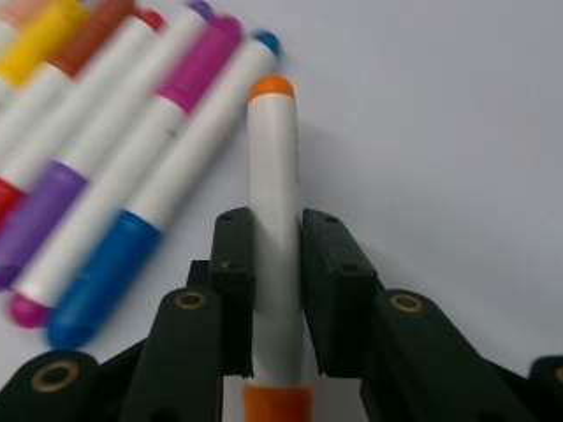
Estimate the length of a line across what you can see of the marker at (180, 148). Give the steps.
True span: about 13.3 cm
Edges: (51, 316), (270, 34)
Span in the image = sqrt((270 - 51)^2 + (316 - 34)^2) = 357 px
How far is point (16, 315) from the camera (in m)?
0.121
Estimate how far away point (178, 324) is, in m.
0.062
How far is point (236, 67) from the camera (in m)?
0.151
